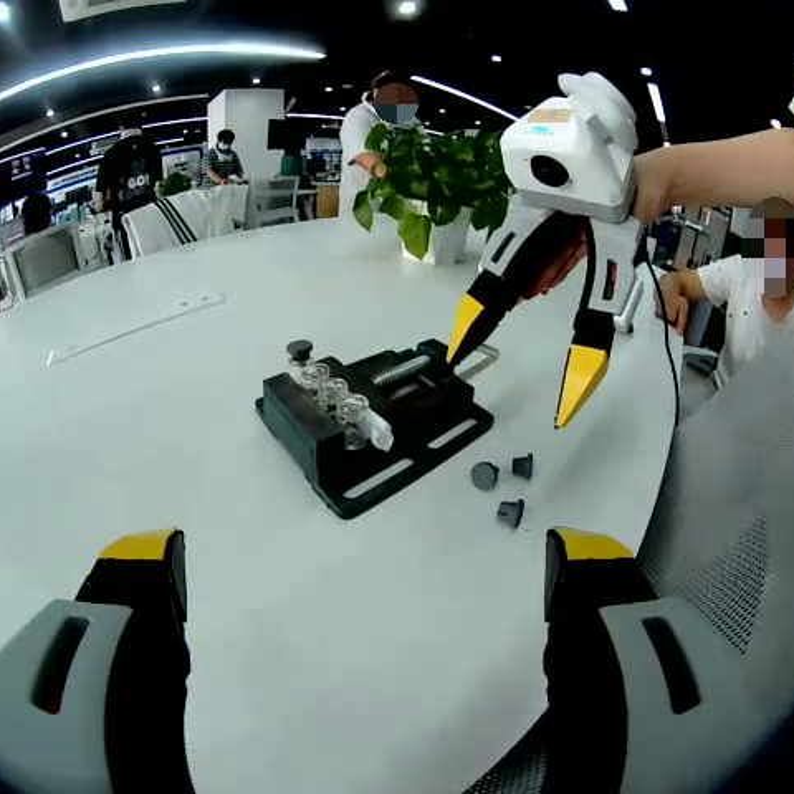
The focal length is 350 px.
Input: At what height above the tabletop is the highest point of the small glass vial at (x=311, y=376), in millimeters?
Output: Its top is 51 millimeters up.
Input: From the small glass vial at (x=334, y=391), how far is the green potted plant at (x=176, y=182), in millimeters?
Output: They're about 3148 millimeters apart.
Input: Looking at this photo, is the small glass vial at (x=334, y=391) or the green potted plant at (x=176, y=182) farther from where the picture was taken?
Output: The green potted plant is more distant.
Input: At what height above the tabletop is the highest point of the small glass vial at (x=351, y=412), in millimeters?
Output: Its top is 51 millimeters up.
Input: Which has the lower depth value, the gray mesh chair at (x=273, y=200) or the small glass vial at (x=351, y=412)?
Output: The small glass vial is the nearer one.
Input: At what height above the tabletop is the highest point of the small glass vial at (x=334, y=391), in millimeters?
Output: Its top is 50 millimeters up.
